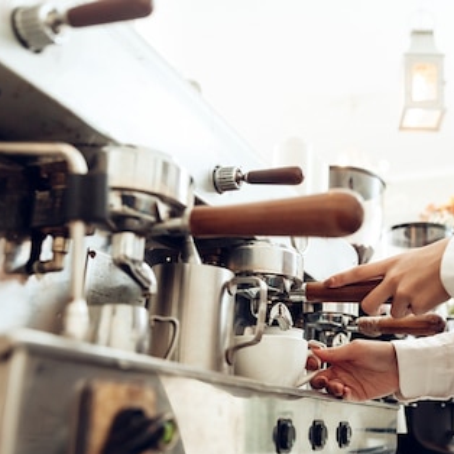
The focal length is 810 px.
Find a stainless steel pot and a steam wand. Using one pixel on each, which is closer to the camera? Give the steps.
Stainless steel pot: at (200, 314), depth ≈ 83.6 cm
Steam wand: at (74, 227), depth ≈ 68.5 cm
Comparison: 68.5 < 83.6
Closer: steam wand
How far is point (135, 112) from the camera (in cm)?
83.9
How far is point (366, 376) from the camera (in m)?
1.182
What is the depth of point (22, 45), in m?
0.704
